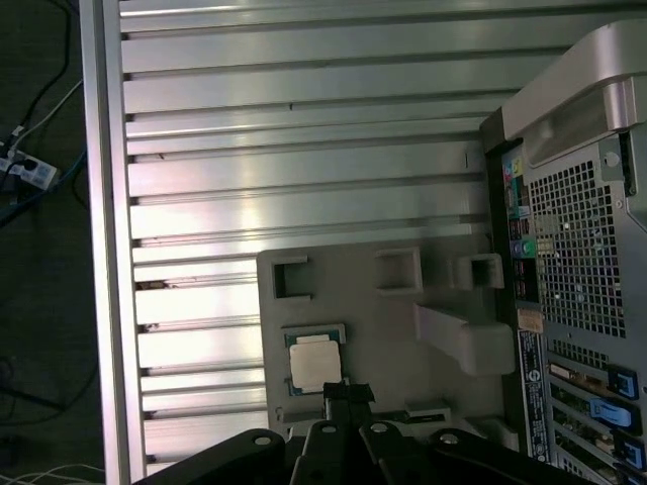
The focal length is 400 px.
Point to the cpu, then give the depth in centimetres.
(313, 365), 35 cm
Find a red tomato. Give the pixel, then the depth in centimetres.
I don't see a red tomato.
Give a pixel on the tray, and its distance along the optical axis in centimetres.
(398, 309), 37 cm
